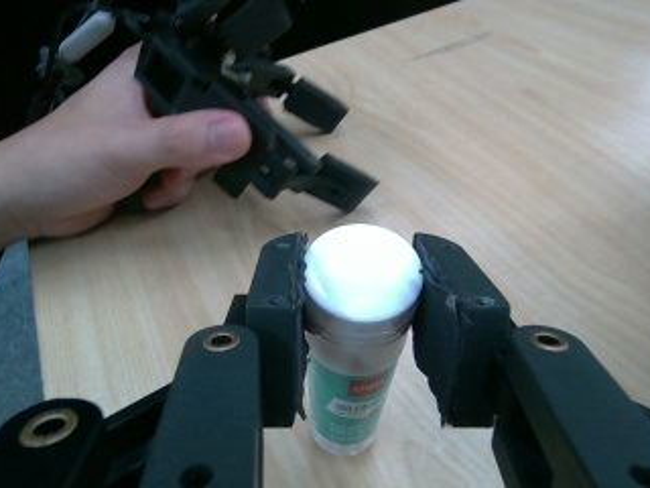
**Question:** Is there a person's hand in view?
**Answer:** Yes, there is.

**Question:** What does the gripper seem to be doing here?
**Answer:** It seems to be gripping a small bottle by its top, above a wooden table.

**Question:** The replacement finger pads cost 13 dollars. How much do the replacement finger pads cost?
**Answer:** 13 dollars

**Question:** Which is at a greater distance from the camera, the point at [468, 324] or the point at [68, 226]? Tell me briefly.
**Answer:** The point at [68, 226], I'd say.

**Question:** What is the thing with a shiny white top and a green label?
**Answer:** It looks like a small bottle or tube, perhaps a glue stick.

**Question:** Distance from camera to the tabletop at [551, 153]: does it exceed 4.9 inches?
**Answer:** yes

